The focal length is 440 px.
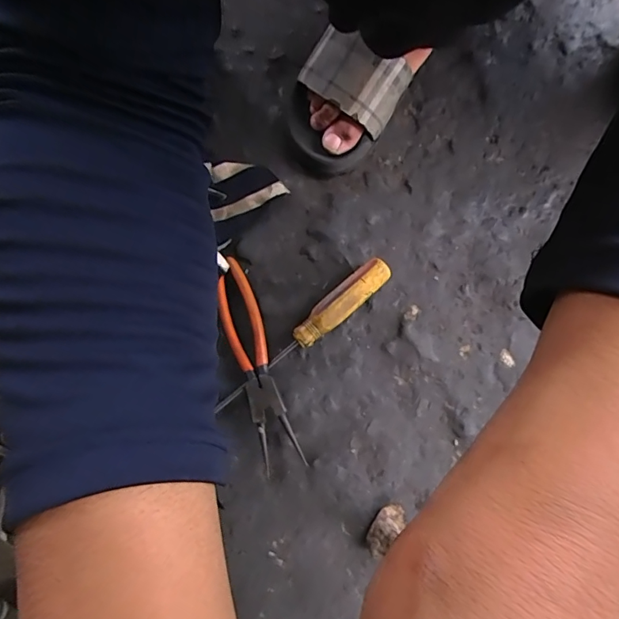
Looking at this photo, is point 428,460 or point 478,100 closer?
point 428,460

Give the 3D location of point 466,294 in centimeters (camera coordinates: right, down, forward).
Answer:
(16.6, -1.5, 47.1)

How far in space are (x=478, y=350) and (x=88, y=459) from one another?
1.346 feet

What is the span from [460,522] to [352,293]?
327 mm

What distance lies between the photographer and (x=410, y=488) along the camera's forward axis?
16.86 inches

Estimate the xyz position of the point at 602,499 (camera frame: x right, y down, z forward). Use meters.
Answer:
(0.076, 0.049, 0.112)

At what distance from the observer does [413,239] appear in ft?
1.581

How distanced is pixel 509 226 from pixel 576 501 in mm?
425

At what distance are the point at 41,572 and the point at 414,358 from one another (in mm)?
387

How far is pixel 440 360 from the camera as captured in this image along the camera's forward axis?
45.1 centimetres

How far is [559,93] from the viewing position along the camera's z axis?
0.519 m

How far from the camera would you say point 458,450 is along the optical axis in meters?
0.435

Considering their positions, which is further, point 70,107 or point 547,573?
point 70,107

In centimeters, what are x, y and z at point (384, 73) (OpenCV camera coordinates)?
(7.7, -23.8, 46.0)

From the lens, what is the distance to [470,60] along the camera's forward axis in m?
0.532

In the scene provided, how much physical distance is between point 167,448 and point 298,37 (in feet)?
1.790

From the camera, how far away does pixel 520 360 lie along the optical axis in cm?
44.8

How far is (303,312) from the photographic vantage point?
0.462 m

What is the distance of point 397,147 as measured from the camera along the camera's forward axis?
0.509 m

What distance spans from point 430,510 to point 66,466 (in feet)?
0.339

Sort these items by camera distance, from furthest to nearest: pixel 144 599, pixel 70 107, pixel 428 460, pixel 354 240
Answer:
pixel 354 240, pixel 428 460, pixel 70 107, pixel 144 599

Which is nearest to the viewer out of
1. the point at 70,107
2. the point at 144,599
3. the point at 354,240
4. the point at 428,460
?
the point at 144,599

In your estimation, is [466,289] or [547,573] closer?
[547,573]
